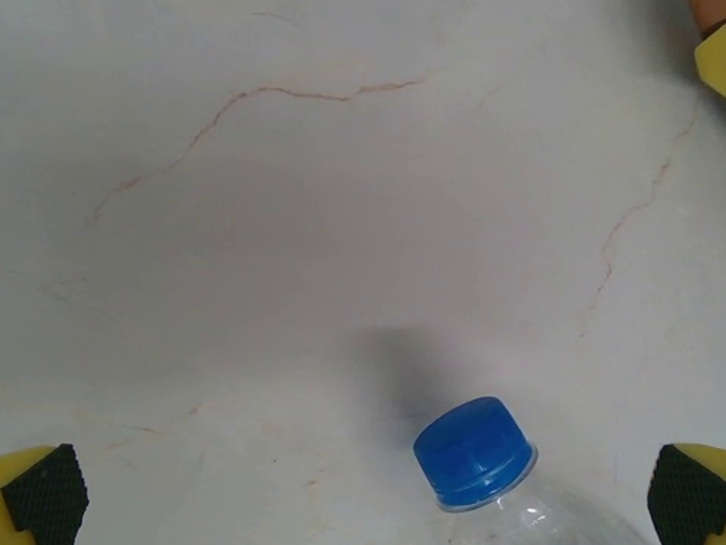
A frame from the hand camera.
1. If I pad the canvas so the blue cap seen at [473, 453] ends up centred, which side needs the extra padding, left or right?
right
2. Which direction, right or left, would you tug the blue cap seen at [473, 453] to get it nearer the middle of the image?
left
